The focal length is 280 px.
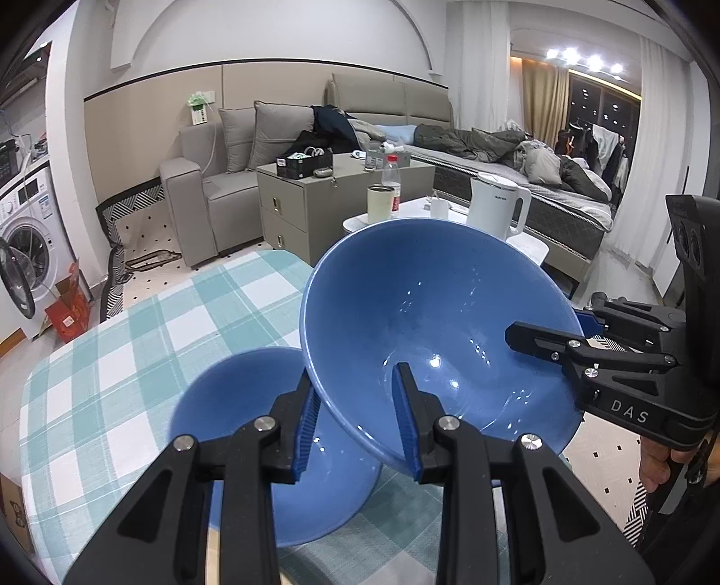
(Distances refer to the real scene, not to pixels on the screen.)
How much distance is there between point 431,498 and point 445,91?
3.89 meters

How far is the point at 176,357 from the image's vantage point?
1.083 feet

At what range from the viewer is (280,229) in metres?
1.10

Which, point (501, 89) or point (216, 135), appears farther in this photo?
point (501, 89)

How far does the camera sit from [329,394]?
10.2 centimetres

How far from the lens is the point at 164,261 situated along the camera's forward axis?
52.80 inches

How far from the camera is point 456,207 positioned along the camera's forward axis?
1.09 metres

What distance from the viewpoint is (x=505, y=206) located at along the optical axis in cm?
71.2

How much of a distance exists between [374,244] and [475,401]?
0.421 feet

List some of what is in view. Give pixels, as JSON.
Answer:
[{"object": "checked desk", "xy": [113, 360]}]

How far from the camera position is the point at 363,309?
6.72 inches

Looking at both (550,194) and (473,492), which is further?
(550,194)

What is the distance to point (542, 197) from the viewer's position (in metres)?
1.17

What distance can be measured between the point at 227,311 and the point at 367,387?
13.30 inches

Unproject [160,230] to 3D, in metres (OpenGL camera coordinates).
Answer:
(-1.462, 0.507, -1.621)

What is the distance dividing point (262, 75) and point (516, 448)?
234.7 centimetres

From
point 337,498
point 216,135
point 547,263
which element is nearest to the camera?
point 337,498

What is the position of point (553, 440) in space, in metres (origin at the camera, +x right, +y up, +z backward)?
(0.098, -0.071, -0.099)
